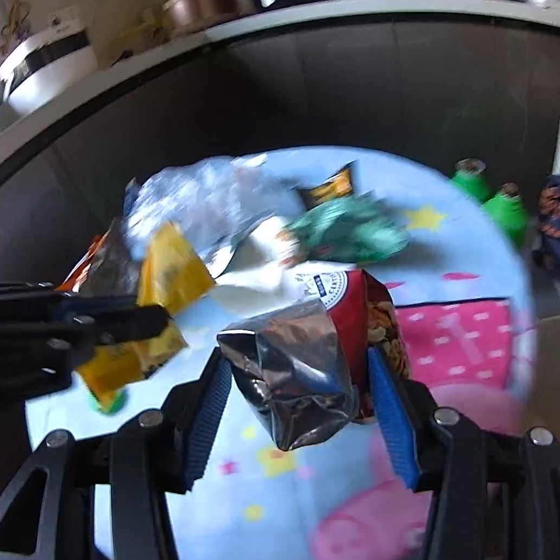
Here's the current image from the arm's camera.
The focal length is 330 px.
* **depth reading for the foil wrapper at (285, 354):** 0.111 metres
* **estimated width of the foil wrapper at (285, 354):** 0.039 metres
